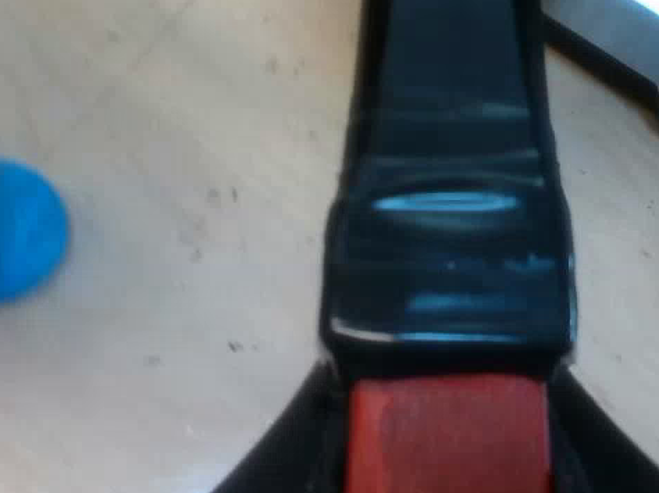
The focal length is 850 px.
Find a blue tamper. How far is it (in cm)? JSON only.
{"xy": [11, 227], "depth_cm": 26.1}
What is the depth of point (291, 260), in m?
0.301
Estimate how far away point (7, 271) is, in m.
0.264
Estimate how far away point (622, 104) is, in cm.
35.1
